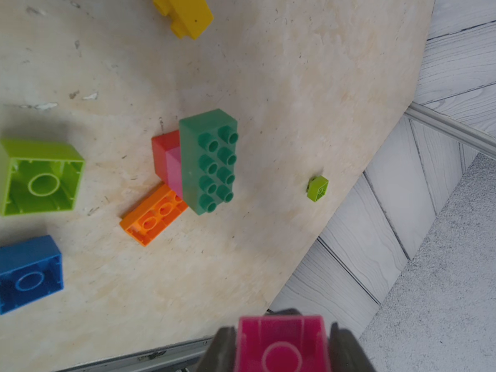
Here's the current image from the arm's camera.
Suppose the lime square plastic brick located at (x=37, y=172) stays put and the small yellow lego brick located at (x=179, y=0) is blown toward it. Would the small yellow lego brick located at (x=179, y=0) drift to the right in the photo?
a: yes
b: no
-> b
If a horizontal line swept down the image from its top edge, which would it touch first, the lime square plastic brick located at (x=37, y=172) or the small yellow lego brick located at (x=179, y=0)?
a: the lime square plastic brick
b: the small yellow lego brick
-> b
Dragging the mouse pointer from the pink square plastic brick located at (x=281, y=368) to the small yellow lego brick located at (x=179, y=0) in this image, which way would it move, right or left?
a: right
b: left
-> b
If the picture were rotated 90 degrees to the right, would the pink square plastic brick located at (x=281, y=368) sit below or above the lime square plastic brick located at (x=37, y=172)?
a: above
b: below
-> b
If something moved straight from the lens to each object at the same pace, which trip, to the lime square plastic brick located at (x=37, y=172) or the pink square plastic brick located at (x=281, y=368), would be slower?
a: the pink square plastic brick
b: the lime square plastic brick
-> b
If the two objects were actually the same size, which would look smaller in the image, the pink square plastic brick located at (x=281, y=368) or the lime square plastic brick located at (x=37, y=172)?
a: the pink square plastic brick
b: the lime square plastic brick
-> b
